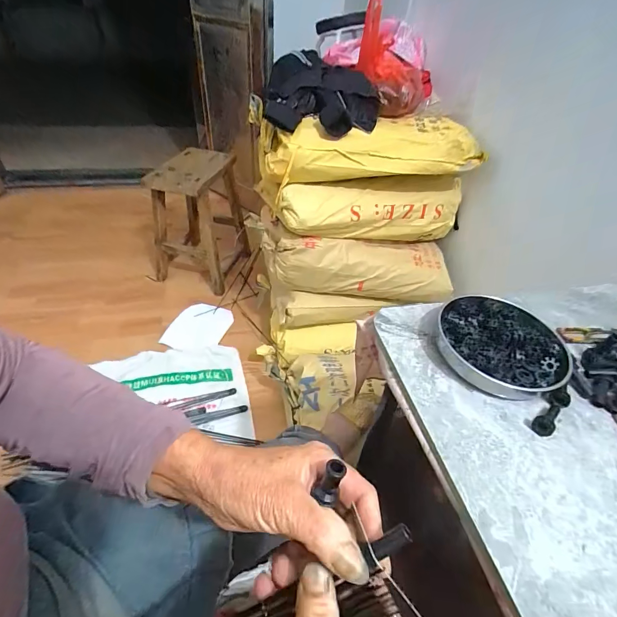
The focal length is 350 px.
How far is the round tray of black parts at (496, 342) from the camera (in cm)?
39.8
